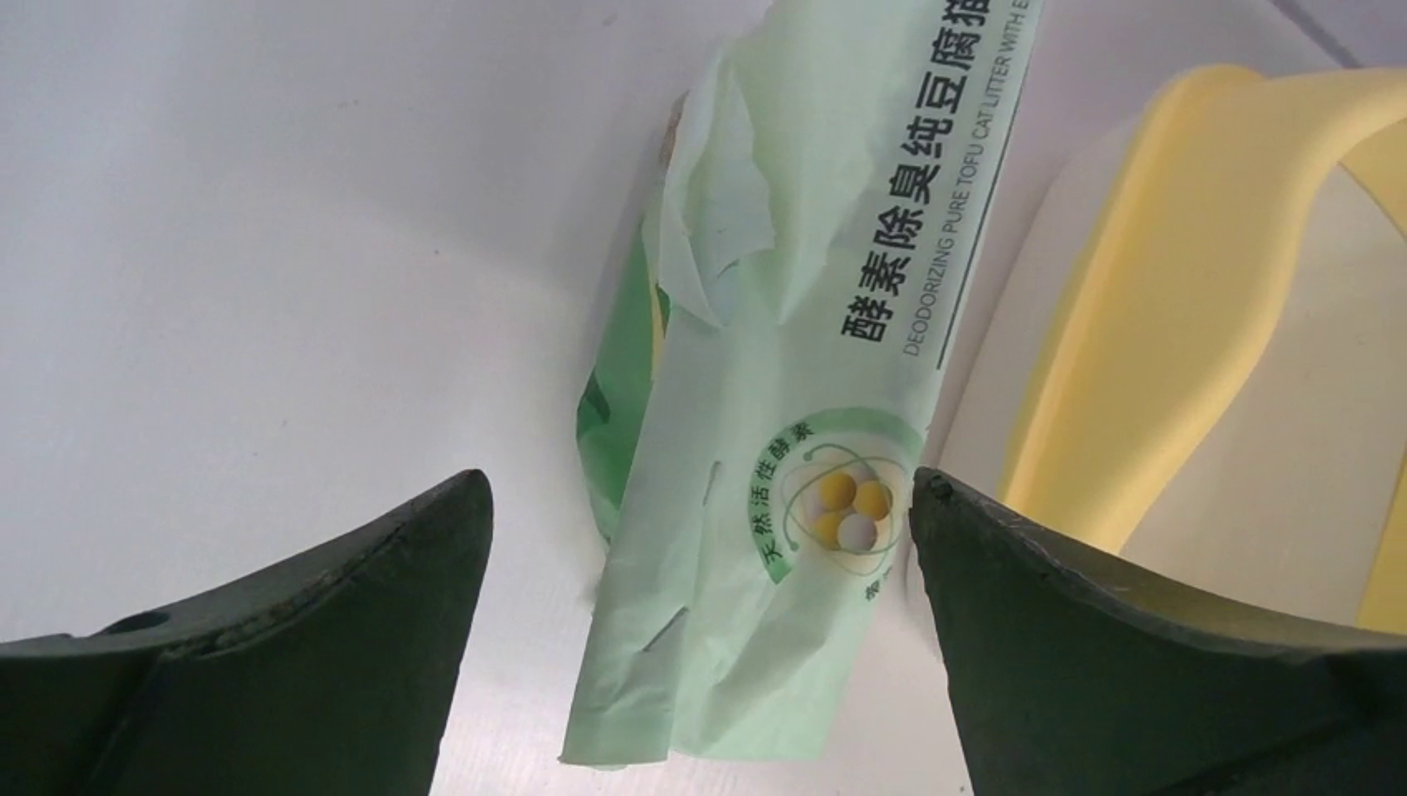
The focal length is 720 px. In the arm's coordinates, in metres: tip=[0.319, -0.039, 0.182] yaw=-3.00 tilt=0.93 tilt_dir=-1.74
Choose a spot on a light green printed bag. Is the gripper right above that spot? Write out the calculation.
Light green printed bag: at (759, 402)
Going straight down, the gripper lands at: (682, 480)
Gap right in the picture: about 0.020 m
Gap up in the picture: about 0.017 m
Picture right, in the arm's axes = (cos(yaw), sin(yaw)) = (cos(-3.00), sin(-3.00)) = (-0.990, -0.141)
Picture up, in the arm's axes = (-sin(yaw), cos(yaw)) = (0.141, -0.990)
Move = gap right * picture right + gap up * picture up = 0.020 * (-0.990, -0.141) + 0.017 * (0.141, -0.990) = (-0.017, -0.020) m
Target = tip + move = (0.319, -0.039) + (-0.017, -0.020) = (0.302, -0.059) m
Distance to move = sqrt((-0.017)^2 + (-0.020)^2) = 0.026 m
Lined up (within 0.02 m)? 0.026 >= 0.02, so no
